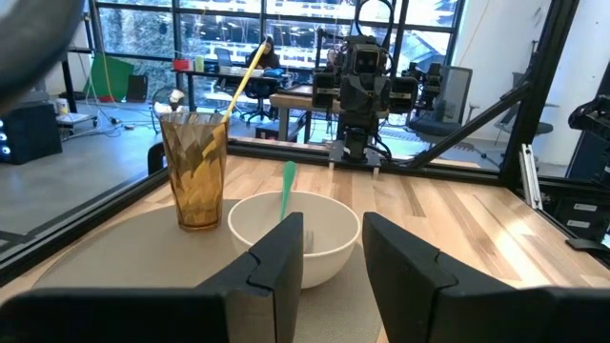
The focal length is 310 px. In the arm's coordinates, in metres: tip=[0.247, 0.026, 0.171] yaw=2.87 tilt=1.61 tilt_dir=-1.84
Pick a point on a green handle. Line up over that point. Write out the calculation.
Green handle: pixel (291, 166)
Spot straight below the gripper: below the picture
Error right in the picture ~ -0.030 m
Error up in the picture ~ 0.328 m
Picture right, in the arm's axes = (cos(yaw), sin(yaw)) = (cos(2.87), sin(2.87)) = (-0.963, 0.268)
Picture up, in the arm's axes = (-sin(yaw), cos(yaw)) = (-0.268, -0.963)
Move = error right * picture right + error up * picture up = -0.030 * (-0.963, 0.268) + 0.328 * (-0.268, -0.963) = (-0.059, -0.324) m
Target = tip + move = (0.247, 0.026) + (-0.059, -0.324) = (0.188, -0.298) m
Distance to move = sqrt((-0.059)**2 + (-0.324)**2) = 0.329 m
Lined up before the move (within 0.02 m)? 0.329 >= 0.02, so no
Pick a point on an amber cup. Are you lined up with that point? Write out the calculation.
Amber cup: pixel (193, 130)
Spot straight below the gripper: below the picture
Error right in the picture ~ -0.152 m
Error up in the picture ~ 0.288 m
Picture right, in the arm's axes = (cos(yaw), sin(yaw)) = (cos(2.87), sin(2.87)) = (-0.963, 0.268)
Picture up, in the arm's axes = (-sin(yaw), cos(yaw)) = (-0.268, -0.963)
Move = error right * picture right + error up * picture up = -0.152 * (-0.963, 0.268) + 0.288 * (-0.268, -0.963) = (0.069, -0.318) m
Target = tip + move = (0.247, 0.026) + (0.069, -0.318) = (0.316, -0.292) m
Distance to move = sqrt(0.069**2 + (-0.318)**2) = 0.325 m
Lined up (within 0.02 m)? 0.325 >= 0.02, so no
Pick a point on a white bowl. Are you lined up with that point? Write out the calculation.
White bowl: pixel (331, 220)
Spot straight below the gripper: below the picture
Error right in the picture ~ 0.026 m
Error up in the picture ~ 0.269 m
Picture right, in the arm's axes = (cos(yaw), sin(yaw)) = (cos(2.87), sin(2.87)) = (-0.963, 0.268)
Picture up, in the arm's axes = (-sin(yaw), cos(yaw)) = (-0.268, -0.963)
Move = error right * picture right + error up * picture up = 0.026 * (-0.963, 0.268) + 0.269 * (-0.268, -0.963) = (-0.097, -0.252) m
Target = tip + move = (0.247, 0.026) + (-0.097, -0.252) = (0.150, -0.226) m
Distance to move = sqrt((-0.097)**2 + (-0.252)**2) = 0.270 m
Lined up (within 0.02 m)? 0.270 >= 0.02, so no
